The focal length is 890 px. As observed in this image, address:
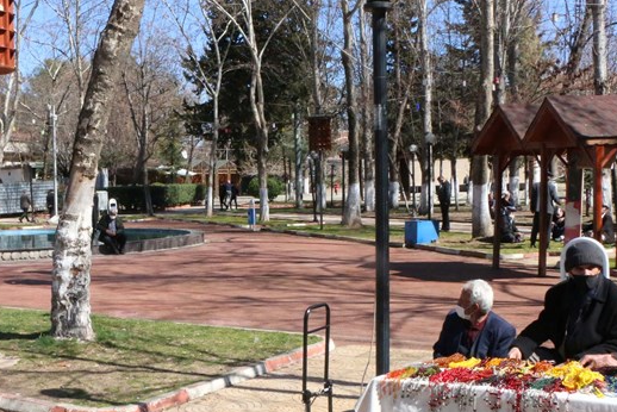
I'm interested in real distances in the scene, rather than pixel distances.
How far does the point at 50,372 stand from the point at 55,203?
1383 inches

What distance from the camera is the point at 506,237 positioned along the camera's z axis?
24.4 meters

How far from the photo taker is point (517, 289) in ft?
52.2

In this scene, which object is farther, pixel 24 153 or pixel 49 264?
pixel 24 153

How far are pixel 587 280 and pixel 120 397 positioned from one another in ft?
14.0

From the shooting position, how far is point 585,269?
6.23 meters

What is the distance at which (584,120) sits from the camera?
16.1 metres

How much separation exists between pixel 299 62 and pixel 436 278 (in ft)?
104

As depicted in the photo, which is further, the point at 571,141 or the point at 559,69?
the point at 559,69

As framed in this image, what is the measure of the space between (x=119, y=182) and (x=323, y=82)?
2017 centimetres

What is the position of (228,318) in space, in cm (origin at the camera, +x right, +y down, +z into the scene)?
(-118, 164, 1292)

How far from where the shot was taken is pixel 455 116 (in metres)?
48.7

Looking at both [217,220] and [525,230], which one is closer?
[525,230]

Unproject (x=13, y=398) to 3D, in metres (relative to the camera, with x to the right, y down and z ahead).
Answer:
(-2.73, 1.78, 8.04)

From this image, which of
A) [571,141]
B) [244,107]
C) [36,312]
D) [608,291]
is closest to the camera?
[608,291]

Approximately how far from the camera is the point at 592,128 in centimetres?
1594

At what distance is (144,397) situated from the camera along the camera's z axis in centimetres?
811

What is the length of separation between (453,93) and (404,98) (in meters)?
10.4

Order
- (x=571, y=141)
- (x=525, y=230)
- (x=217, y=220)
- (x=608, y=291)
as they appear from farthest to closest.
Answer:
(x=217, y=220), (x=525, y=230), (x=571, y=141), (x=608, y=291)

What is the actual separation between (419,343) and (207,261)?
37.1 ft

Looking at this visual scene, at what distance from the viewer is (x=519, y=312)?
13.4 meters

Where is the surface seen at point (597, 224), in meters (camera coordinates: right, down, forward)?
(5.41, 0.34, 17.22)

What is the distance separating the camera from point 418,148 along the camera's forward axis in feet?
153
